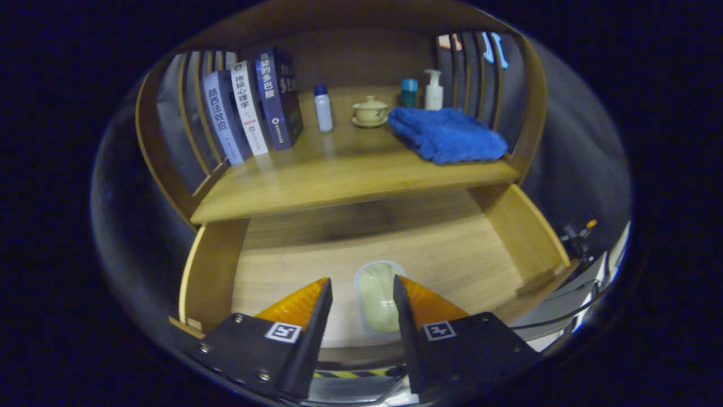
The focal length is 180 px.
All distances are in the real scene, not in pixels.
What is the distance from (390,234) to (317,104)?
335 mm

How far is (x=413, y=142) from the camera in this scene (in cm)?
26.7

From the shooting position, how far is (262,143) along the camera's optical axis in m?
0.30

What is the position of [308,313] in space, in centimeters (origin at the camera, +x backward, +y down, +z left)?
(-8.8, 6.7, 3.3)

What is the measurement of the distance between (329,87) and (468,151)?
37.7cm

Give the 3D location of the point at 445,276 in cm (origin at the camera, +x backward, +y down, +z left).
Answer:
(-24.1, 11.1, -12.0)

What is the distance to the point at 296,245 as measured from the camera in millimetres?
299

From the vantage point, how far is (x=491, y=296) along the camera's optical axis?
0.667 feet

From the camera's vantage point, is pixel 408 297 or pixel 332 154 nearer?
pixel 408 297

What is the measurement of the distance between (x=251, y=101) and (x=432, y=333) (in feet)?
1.34

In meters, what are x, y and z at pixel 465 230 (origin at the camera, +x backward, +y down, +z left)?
(-0.298, 0.039, -0.181)

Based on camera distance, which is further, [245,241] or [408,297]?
[245,241]

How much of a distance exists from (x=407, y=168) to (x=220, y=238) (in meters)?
0.32

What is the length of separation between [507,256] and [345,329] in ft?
0.97

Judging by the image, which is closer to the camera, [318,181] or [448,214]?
[318,181]

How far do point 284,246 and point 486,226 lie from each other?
37.5 centimetres

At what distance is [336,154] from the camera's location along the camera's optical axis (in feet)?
0.94

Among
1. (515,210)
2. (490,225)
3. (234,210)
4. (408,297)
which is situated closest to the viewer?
(408,297)

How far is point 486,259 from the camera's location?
0.25 metres

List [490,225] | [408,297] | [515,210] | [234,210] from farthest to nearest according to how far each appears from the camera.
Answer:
[490,225]
[515,210]
[234,210]
[408,297]

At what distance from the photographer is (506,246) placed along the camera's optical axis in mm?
259

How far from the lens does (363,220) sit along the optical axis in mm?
332

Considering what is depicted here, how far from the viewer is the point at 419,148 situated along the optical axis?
0.26 metres
